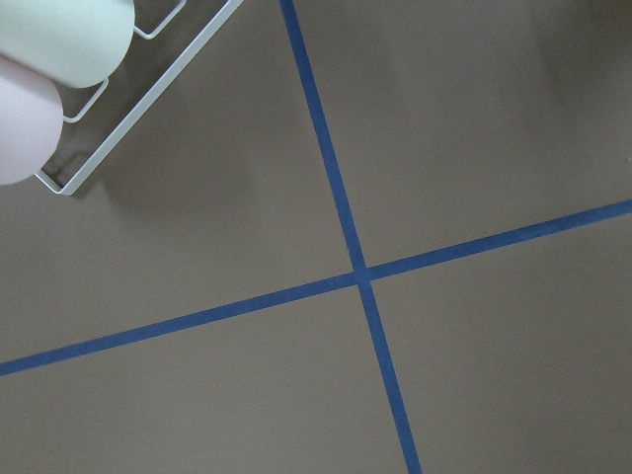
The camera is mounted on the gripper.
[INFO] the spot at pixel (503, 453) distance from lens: 0.336 metres
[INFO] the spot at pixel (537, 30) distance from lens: 0.334 metres
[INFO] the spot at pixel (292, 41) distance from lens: 0.349 metres
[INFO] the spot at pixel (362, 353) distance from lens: 0.345 metres
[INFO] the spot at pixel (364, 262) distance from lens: 0.344 metres
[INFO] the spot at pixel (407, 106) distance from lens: 0.342 metres
